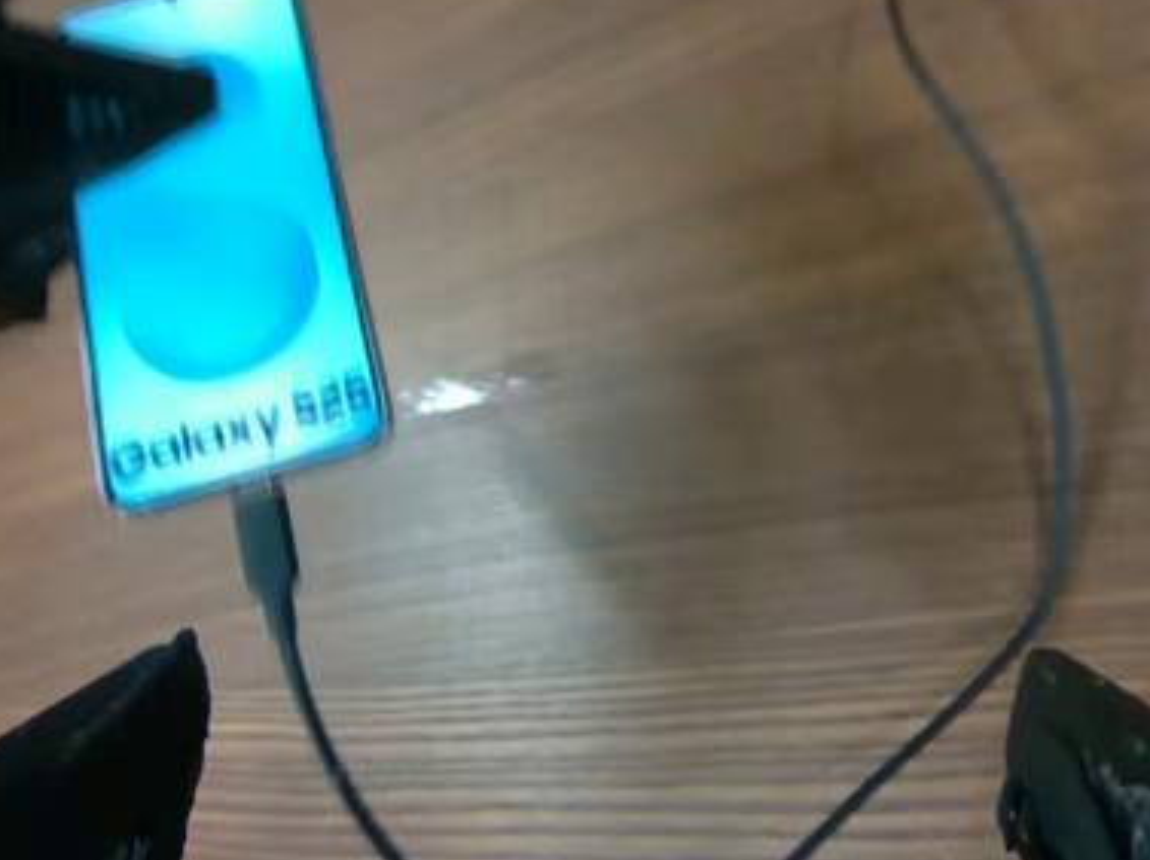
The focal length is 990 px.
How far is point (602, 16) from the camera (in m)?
0.473
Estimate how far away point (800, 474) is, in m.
0.356
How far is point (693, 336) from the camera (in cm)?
39.5
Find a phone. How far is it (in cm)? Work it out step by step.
Location: (233, 349)
Opposite edges: (77, 260), (342, 203)
Span in pixels = sqrt((342 - 77)**2 + (260 - 203)**2) = 271 px
Actual span ~ 6.8 cm
Depth = focal length * actual span / span in pixels = 990 * 6.8 / 271 = 24.8 cm
